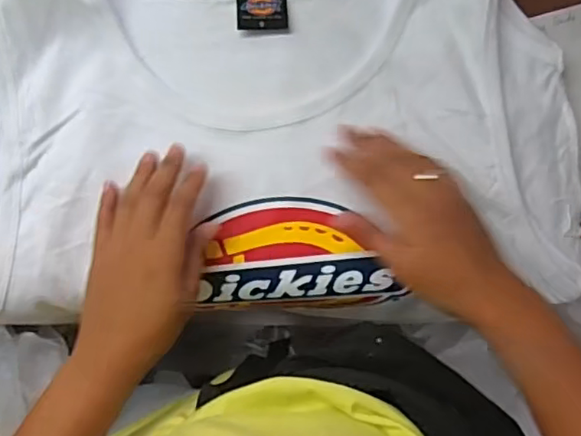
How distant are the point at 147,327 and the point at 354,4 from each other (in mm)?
292

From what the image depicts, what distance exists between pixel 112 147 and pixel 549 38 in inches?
14.60

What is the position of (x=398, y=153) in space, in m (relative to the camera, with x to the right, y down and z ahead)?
(0.078, -0.046, 0.415)

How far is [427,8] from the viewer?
46.5 centimetres

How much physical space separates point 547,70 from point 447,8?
0.099 metres

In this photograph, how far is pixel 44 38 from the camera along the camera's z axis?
0.442 m

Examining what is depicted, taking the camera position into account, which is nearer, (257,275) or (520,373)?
(520,373)

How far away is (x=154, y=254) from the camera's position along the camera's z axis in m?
0.388

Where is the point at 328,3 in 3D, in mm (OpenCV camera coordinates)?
(31, -171, 461)

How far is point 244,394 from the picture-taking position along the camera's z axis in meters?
0.370

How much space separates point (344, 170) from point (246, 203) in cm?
8.8

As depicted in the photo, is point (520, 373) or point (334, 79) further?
point (334, 79)

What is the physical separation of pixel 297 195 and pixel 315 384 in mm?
152

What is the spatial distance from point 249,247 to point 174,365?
1.508 feet

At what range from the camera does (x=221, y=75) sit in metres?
0.457

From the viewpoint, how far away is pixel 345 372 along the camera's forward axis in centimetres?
38.9

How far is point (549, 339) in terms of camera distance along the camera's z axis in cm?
36.4

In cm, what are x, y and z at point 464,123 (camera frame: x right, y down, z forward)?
(14.0, -7.6, 46.3)

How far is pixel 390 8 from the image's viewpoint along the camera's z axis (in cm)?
46.5

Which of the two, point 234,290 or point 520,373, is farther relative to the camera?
point 234,290

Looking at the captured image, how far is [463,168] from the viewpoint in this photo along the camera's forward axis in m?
0.461
